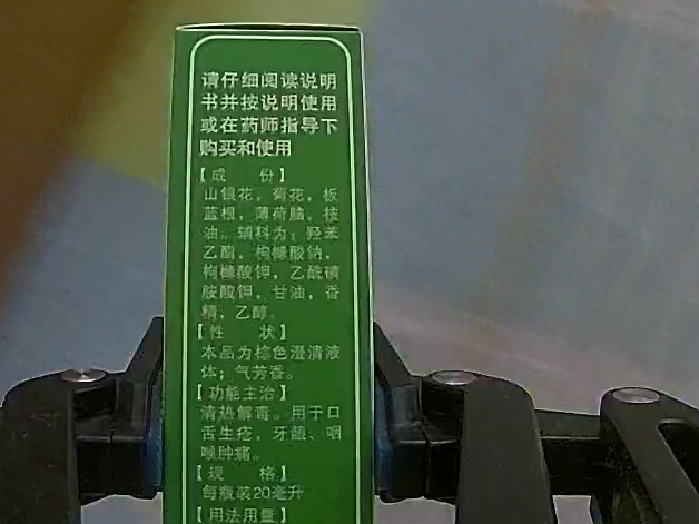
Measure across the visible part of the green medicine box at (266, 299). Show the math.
Actual size ~ 2.7 cm
Opposite edges: (165, 299), (370, 299)
Size in the image = 370 - 165 = 205 px
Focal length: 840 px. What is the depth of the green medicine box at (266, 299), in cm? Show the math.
Depth = focal length * actual size / size in the image = 840 * 2.7 / 205 = 11.1 cm
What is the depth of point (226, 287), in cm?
11.0
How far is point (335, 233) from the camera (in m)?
0.113
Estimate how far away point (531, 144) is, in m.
0.224
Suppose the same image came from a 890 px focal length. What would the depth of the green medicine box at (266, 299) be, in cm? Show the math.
Depth = focal length * actual size / size in the image = 890 * 2.7 / 205 = 11.7 cm
